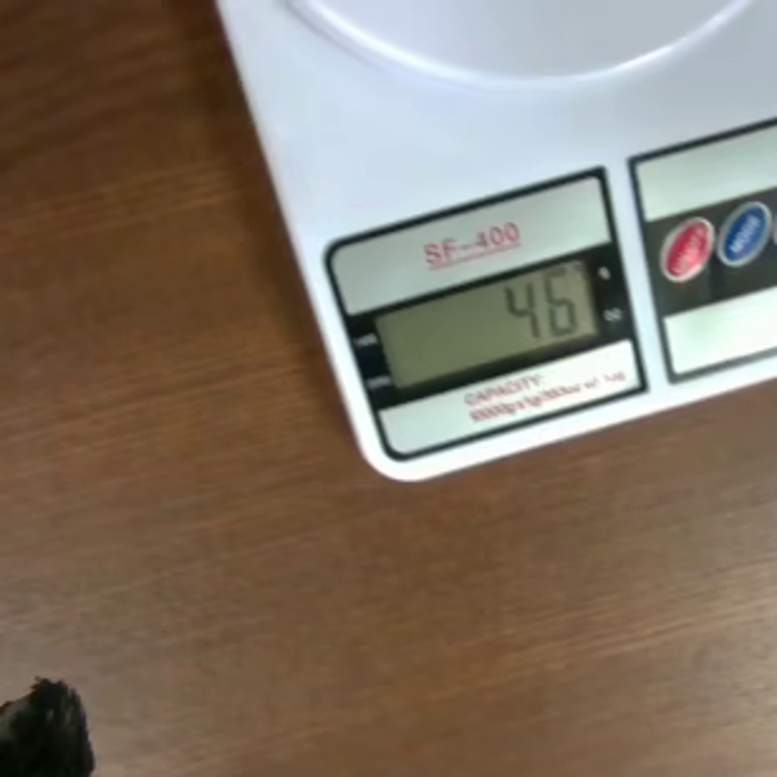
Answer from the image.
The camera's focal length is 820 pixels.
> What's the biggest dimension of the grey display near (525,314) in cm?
around 5.1 cm
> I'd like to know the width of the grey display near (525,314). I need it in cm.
around 1.8 cm
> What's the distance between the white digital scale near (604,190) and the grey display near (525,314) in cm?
around 3.4 cm
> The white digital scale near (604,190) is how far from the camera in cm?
around 19.0 cm
